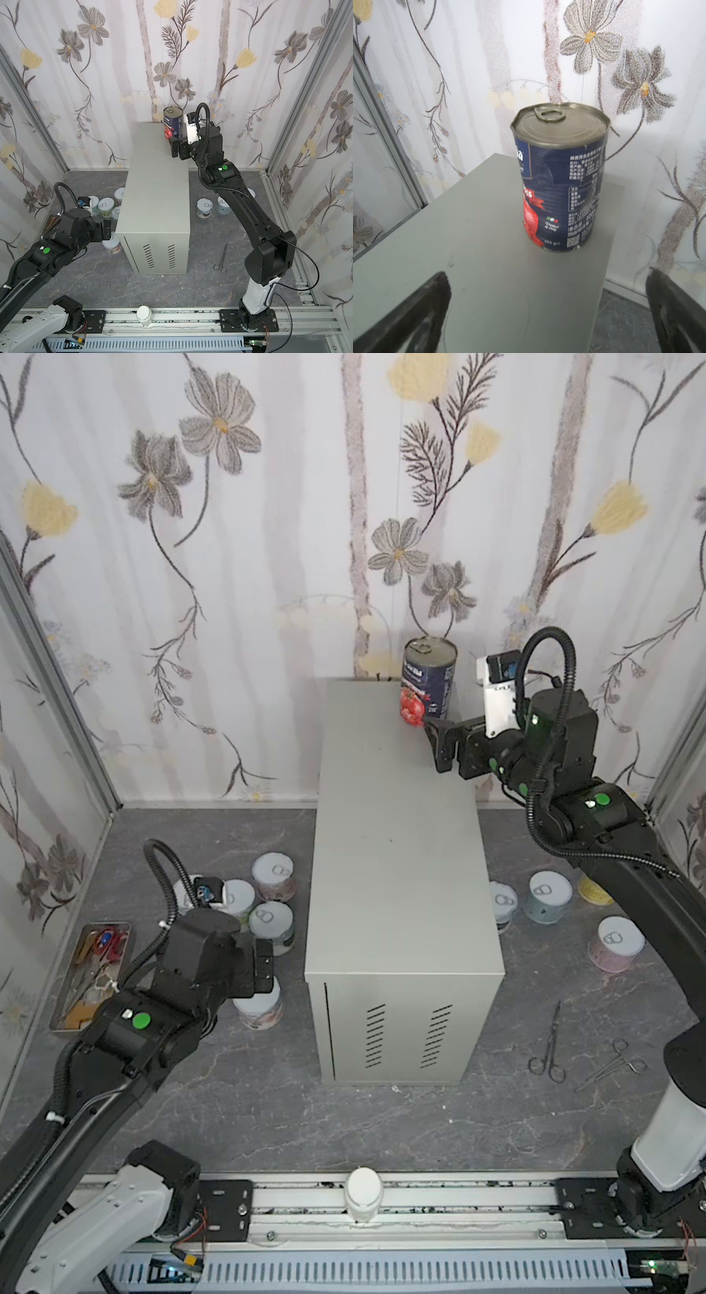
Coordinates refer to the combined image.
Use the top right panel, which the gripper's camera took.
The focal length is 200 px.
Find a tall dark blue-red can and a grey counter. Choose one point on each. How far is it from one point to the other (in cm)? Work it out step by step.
Tall dark blue-red can: pixel (560, 177), depth ≈ 13.8 cm
Grey counter: pixel (441, 259), depth ≈ 18.1 cm
Offset across the image ≈ 12.8 cm
Depth offset = 18.1 - 13.8 = 4.3 cm
Total distance = √(offset across the image² + depth offset²) = √(12.8² + 4.3²) = 13.5 cm
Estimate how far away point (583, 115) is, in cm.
15.8
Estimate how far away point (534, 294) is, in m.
0.156
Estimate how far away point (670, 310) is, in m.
0.075
